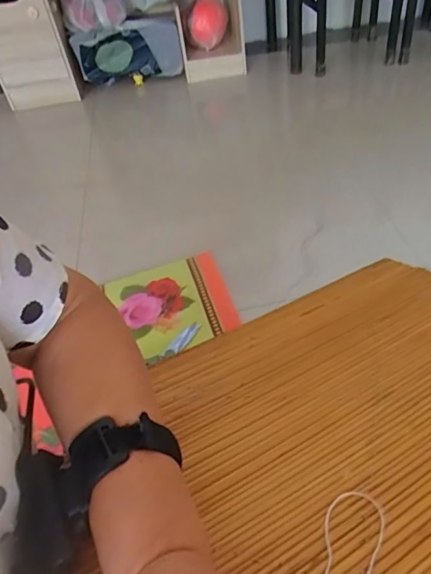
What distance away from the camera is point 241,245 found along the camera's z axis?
7.795 feet

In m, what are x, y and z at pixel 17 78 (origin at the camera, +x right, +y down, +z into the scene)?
(-0.740, -0.783, 1.715)

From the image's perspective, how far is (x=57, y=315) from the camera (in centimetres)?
34.2

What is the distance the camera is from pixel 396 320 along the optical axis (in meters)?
0.48

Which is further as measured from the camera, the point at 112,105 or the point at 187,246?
the point at 187,246

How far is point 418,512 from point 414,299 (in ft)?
0.90

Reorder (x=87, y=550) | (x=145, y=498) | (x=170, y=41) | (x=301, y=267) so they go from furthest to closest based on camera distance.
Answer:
(x=301, y=267) → (x=170, y=41) → (x=87, y=550) → (x=145, y=498)

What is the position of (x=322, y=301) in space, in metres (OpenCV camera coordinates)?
(0.137, 0.019, 0.566)

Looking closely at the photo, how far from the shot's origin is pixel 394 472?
1.045 feet

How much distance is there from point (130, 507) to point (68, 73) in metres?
1.82

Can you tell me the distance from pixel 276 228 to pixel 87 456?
2.10 m

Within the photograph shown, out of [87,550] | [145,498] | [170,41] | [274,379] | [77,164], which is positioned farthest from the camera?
[77,164]

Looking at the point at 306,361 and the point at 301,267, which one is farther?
the point at 301,267

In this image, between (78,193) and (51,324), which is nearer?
(51,324)

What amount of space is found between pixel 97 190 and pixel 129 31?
2.466 ft

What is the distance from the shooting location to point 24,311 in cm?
32.2

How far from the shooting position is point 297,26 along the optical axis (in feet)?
5.70

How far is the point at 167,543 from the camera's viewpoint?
9.95 inches

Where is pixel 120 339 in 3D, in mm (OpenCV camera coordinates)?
(-74, 41, 367)

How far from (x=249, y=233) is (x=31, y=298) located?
2059 millimetres

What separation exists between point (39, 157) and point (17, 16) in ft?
1.69

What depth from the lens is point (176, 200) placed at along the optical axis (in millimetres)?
2198

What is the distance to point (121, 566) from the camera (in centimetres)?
25.2
